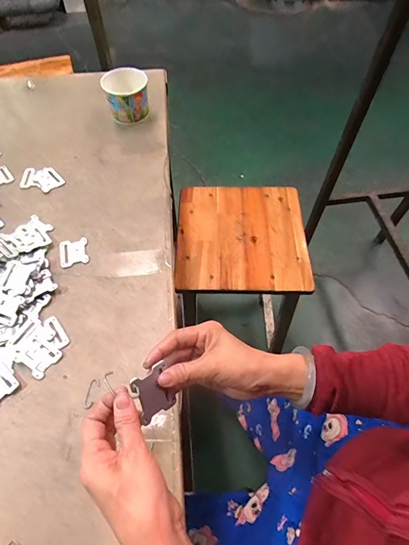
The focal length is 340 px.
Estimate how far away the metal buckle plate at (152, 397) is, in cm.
33.5
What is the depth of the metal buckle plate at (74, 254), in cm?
55.2
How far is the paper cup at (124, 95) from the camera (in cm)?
70.2
